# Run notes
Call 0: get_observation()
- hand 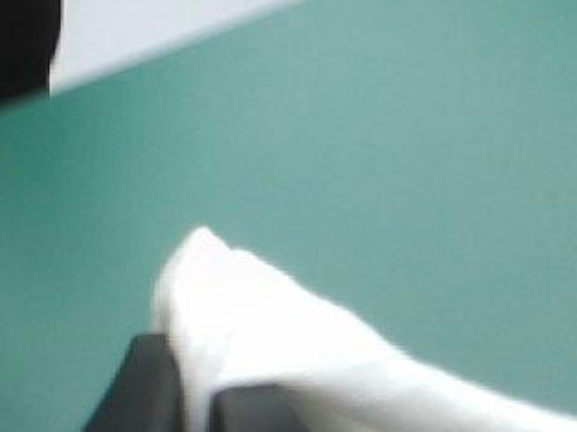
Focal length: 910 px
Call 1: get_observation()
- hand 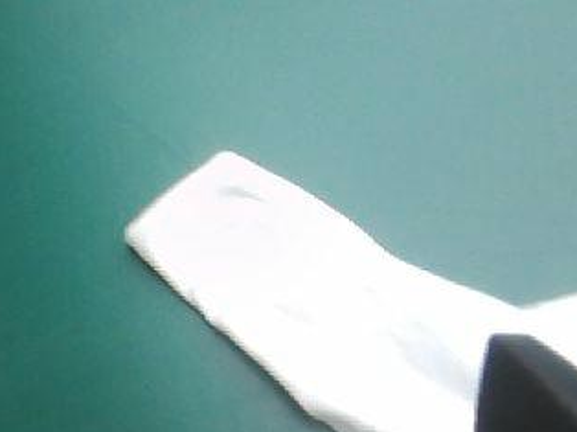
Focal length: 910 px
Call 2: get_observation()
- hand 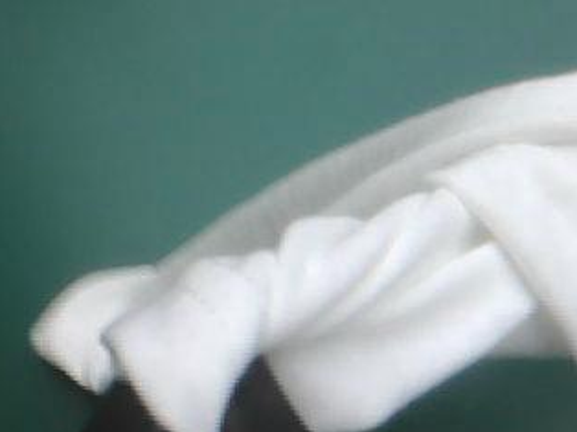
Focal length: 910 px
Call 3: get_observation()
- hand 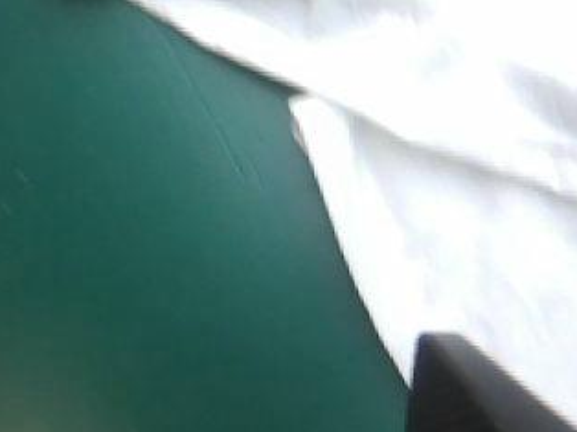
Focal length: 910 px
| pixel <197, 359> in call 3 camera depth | 321 millimeters |
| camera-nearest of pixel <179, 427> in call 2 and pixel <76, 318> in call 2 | pixel <179, 427> in call 2 |
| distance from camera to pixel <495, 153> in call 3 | 316 millimeters |
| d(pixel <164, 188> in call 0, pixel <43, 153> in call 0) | 105 millimeters |
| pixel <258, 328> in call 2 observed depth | 111 millimeters |
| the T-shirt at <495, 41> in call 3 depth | 322 millimeters |
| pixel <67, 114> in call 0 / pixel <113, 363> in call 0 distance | 240 millimeters |
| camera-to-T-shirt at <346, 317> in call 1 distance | 372 millimeters |
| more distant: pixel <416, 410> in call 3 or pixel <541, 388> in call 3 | pixel <541, 388> in call 3 |
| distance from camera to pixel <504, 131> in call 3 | 318 millimeters |
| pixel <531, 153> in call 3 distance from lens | 316 millimeters |
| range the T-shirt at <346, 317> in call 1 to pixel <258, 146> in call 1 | 84 millimeters |
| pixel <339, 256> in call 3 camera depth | 320 millimeters |
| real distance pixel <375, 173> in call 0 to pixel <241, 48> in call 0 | 178 millimeters |
